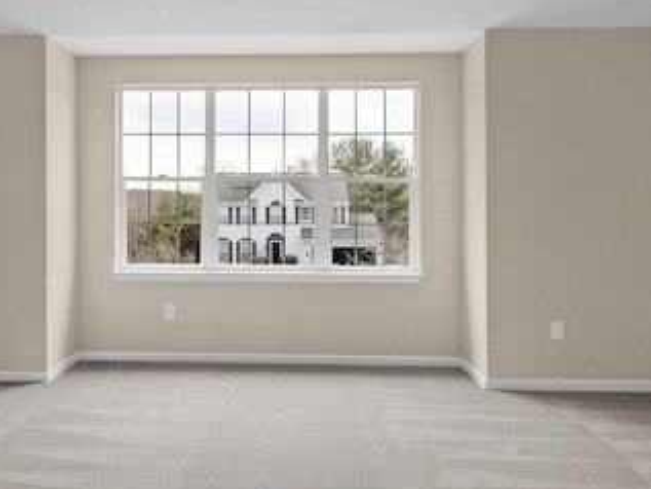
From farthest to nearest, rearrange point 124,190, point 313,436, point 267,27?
point 124,190
point 267,27
point 313,436

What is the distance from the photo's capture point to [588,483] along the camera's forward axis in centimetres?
339

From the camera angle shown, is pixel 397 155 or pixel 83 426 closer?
pixel 83 426

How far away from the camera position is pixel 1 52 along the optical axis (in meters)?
5.05

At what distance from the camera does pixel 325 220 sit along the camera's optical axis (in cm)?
605

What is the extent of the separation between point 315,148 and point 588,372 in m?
2.58

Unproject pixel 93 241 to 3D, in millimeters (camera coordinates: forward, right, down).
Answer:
(5832, -1842, -25)

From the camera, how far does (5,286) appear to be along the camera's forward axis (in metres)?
5.09

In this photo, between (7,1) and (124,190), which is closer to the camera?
(7,1)

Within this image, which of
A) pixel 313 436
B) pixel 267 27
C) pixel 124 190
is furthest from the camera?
pixel 124 190

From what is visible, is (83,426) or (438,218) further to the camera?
(438,218)

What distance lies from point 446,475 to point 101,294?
3.39m

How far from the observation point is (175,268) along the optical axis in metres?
5.95

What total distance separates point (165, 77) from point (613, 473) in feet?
13.6

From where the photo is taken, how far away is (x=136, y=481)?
10.5 feet

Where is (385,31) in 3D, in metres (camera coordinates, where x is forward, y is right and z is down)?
(5.16, 0.39, -1.44)

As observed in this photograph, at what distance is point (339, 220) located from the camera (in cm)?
608

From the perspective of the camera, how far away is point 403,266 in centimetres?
607

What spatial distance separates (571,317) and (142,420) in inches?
116

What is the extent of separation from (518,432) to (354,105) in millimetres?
2917

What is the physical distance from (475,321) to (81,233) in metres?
3.08

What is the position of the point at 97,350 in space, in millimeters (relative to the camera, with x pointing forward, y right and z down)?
(5842, -1809, 837)

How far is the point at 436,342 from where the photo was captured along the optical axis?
19.5 feet
